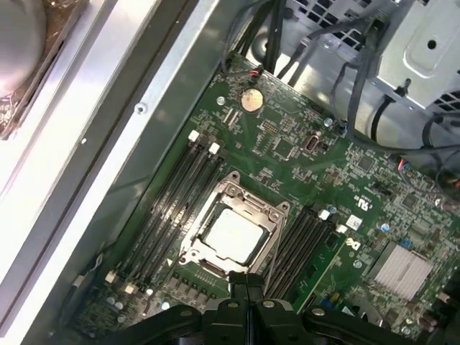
(1) Point to the cpu.
Solution: 231,234
